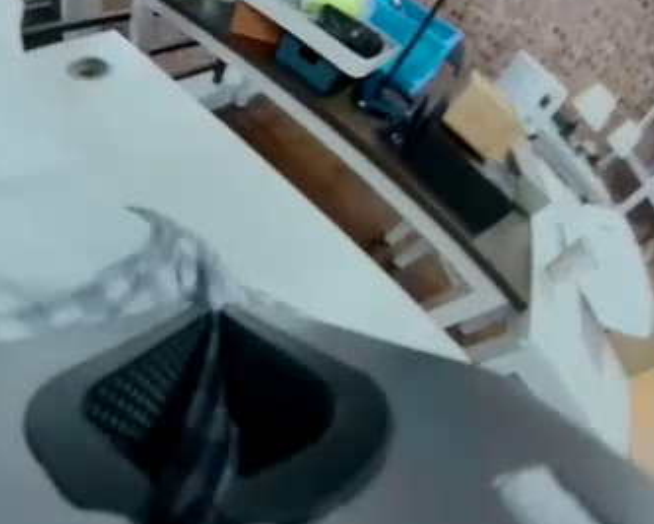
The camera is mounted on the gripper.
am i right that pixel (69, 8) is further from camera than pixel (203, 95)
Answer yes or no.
Yes.
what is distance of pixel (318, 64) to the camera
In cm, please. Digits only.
46.5
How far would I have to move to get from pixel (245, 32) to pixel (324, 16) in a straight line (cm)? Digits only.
17.3
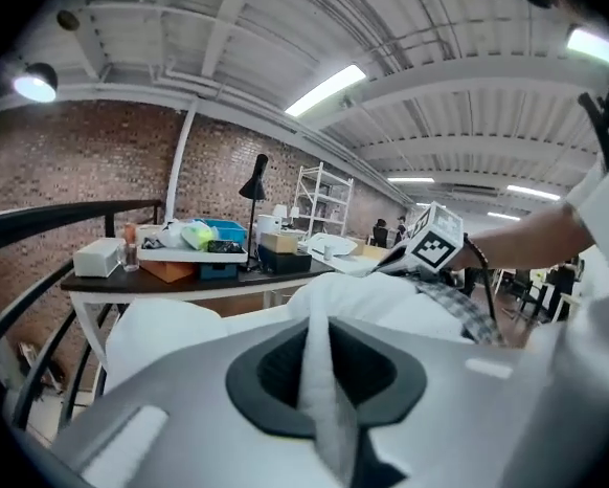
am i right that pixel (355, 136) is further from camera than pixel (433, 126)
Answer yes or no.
Yes.
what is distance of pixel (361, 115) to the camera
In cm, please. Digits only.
220.8
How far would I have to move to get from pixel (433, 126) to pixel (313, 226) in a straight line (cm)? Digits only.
313.4
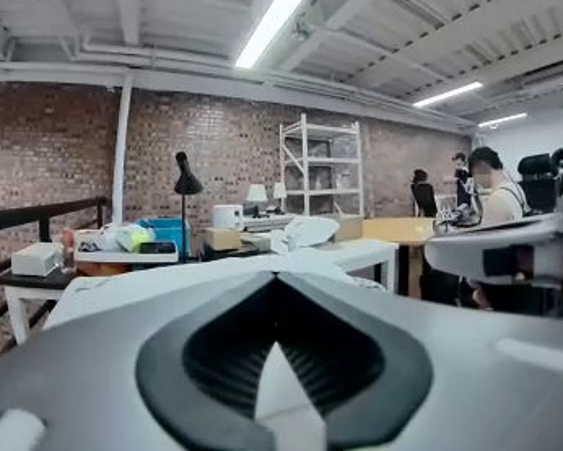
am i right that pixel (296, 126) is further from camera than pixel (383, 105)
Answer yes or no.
No.
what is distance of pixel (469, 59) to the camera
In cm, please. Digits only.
282.6
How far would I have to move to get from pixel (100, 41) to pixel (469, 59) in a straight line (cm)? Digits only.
550.8
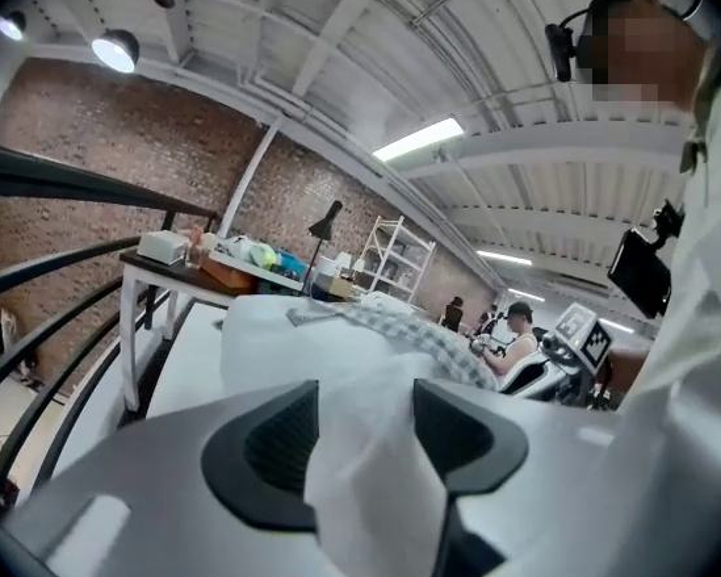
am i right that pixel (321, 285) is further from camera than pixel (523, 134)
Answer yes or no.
No.
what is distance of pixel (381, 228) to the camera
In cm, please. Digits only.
346.4
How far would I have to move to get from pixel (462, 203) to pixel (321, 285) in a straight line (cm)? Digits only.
363.8
